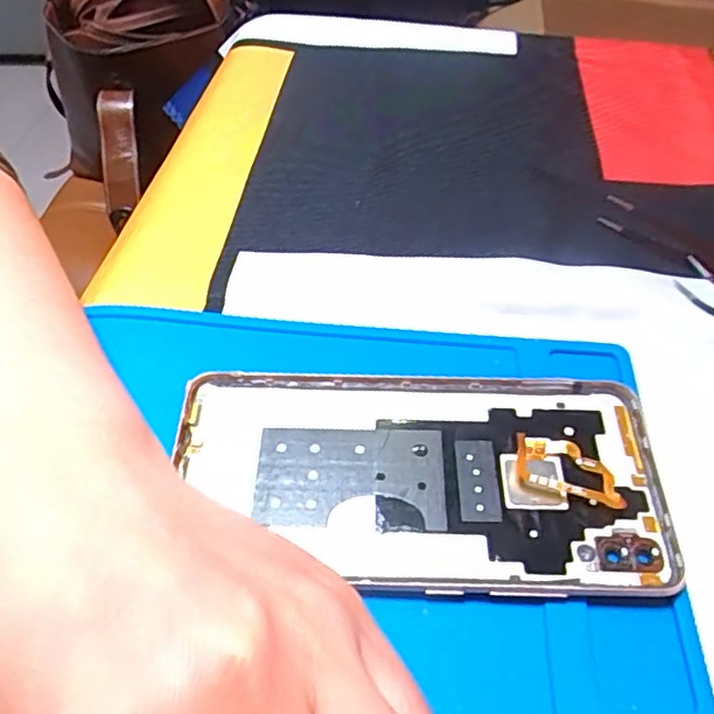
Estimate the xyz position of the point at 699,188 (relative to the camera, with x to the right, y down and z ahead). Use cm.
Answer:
(16.7, -8.2, 33.1)

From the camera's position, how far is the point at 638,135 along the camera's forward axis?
357mm

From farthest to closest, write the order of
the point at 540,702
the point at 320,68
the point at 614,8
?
the point at 614,8 → the point at 320,68 → the point at 540,702

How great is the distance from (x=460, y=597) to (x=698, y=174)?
256 mm

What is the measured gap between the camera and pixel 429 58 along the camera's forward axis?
42.6cm

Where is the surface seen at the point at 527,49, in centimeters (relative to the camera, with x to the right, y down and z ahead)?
(10.7, -19.3, 42.6)

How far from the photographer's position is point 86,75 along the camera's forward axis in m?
0.684

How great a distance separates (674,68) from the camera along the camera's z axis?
401 millimetres

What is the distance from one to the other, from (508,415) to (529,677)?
3.24 inches

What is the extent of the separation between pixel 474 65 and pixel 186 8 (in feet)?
1.423

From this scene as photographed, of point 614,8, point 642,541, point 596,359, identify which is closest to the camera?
point 642,541

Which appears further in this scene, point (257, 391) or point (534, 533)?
point (257, 391)

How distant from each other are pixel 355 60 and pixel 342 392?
10.58 inches

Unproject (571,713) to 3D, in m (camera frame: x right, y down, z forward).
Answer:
(0.056, 0.093, 0.177)

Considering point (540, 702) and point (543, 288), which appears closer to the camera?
point (540, 702)

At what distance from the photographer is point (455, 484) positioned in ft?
0.703

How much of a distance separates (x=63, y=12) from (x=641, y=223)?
65.4 cm

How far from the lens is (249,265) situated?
29.8 cm

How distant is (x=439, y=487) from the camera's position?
21.3 centimetres

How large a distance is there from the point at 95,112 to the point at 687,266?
2.039ft

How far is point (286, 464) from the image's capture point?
219 mm

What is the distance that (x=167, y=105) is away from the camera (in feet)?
1.616

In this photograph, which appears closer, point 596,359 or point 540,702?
point 540,702
